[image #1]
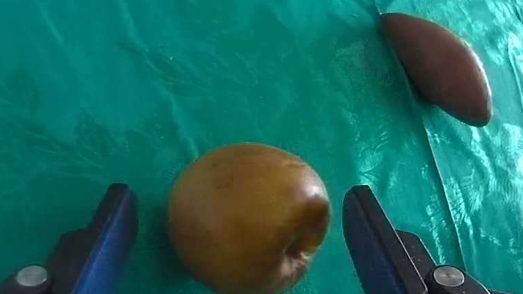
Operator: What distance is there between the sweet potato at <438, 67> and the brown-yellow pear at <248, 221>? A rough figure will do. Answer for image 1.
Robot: I get 16 cm.
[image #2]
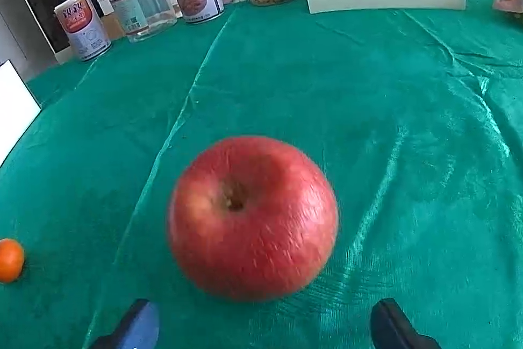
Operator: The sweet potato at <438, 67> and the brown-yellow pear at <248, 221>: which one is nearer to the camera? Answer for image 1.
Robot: The brown-yellow pear is closer.
